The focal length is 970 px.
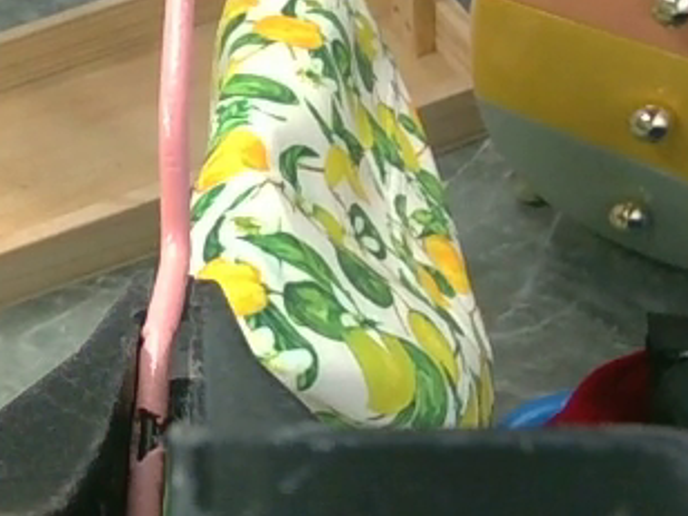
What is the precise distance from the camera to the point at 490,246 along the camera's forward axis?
650 mm

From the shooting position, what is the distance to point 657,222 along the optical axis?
583 mm

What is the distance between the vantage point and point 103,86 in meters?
0.77

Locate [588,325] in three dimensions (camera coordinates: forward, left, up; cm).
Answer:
(61.0, -14.4, -3.9)

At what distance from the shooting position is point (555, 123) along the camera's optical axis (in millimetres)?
571

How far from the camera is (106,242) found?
0.64 meters

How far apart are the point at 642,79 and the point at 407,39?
280 mm

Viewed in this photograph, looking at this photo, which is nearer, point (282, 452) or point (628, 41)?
point (282, 452)

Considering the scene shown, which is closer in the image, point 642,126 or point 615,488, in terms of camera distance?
point 615,488

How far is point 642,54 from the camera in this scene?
0.50 m

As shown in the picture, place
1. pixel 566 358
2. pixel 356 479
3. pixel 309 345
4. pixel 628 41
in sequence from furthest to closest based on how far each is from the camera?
pixel 566 358, pixel 628 41, pixel 309 345, pixel 356 479

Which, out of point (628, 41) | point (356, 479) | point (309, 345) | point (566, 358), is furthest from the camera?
point (566, 358)

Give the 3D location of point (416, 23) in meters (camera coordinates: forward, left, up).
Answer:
(0.736, -0.054, 0.178)

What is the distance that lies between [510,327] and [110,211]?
26.4 cm

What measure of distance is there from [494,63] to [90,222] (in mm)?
274

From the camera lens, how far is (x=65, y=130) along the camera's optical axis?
74.7 centimetres

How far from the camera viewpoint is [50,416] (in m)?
0.09

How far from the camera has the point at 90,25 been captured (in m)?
0.77

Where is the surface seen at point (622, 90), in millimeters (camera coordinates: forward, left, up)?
(525, -144, 89)

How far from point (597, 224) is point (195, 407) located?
21.74 inches

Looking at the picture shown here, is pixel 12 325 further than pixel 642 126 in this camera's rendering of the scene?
Yes

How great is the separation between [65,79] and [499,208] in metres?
0.37
